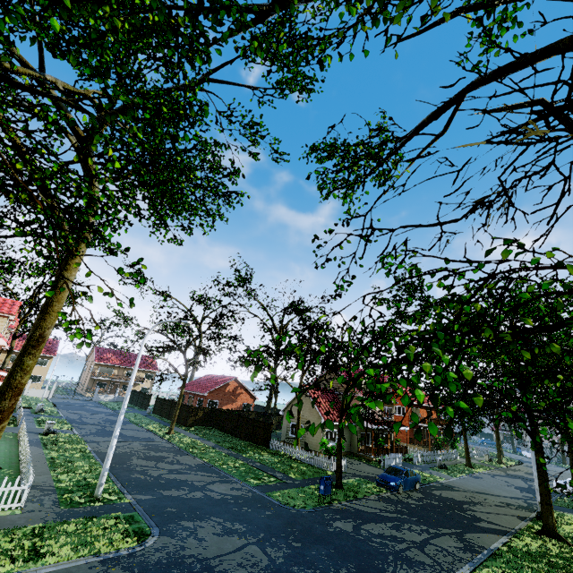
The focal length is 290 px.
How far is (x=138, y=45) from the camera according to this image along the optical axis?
9102 mm

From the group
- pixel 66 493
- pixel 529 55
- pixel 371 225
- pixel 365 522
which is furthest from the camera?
pixel 365 522

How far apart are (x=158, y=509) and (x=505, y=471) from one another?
4318cm

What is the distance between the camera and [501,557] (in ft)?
42.8

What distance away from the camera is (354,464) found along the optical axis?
89.8 ft

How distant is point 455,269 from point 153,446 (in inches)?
1110

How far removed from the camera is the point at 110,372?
6894 cm

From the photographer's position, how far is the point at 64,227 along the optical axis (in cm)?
1659

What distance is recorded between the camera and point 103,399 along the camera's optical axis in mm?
52000

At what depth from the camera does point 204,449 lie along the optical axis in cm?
2548

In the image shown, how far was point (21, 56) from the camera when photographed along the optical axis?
663 inches

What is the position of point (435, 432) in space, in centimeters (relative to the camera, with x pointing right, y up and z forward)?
(177, -174, 341)

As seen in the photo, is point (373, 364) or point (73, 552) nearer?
point (373, 364)

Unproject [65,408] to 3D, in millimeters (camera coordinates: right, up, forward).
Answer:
(-29513, -16343, 38312)

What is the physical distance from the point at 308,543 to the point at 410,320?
1197 cm

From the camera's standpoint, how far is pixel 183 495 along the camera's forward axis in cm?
1505

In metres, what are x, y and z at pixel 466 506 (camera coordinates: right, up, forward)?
(12.50, -15.22, 19.84)

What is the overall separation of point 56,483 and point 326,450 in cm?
1904

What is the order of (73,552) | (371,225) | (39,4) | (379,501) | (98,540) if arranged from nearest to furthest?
(39,4)
(371,225)
(73,552)
(98,540)
(379,501)

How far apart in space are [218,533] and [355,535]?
627cm

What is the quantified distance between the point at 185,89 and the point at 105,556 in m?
15.7

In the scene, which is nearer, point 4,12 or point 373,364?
point 373,364

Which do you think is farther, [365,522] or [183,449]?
[183,449]
